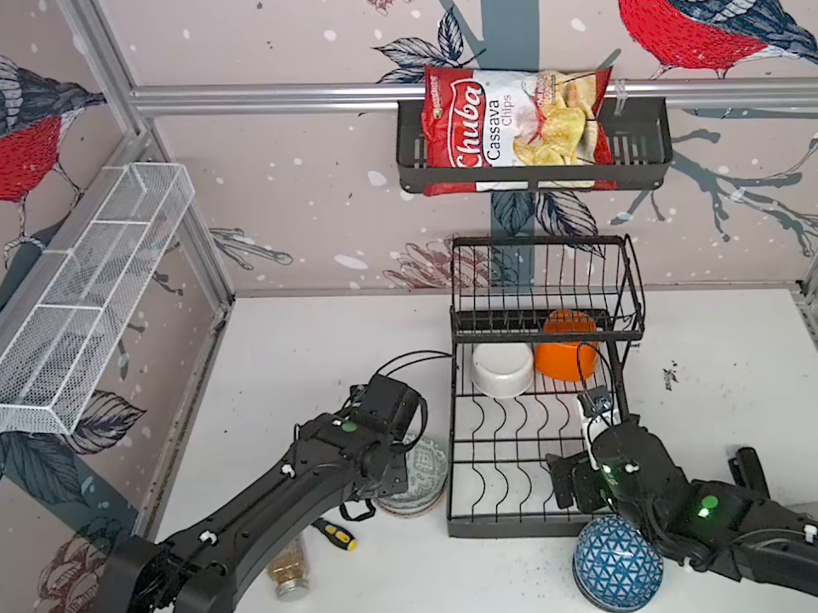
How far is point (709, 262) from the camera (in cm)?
121.4
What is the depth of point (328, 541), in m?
0.904
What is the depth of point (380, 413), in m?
0.691
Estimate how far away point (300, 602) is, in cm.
85.0
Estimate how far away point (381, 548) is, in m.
0.903
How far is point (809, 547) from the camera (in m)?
0.520
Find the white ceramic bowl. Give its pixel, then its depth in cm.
(496, 369), 102.2 cm
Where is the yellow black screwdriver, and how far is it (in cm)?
(334, 533), 89.4 cm
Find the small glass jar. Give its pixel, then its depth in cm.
(288, 570), 83.7 cm
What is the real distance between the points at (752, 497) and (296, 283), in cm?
96.8
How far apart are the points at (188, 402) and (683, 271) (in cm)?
99.0
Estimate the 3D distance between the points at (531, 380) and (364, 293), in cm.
41.8
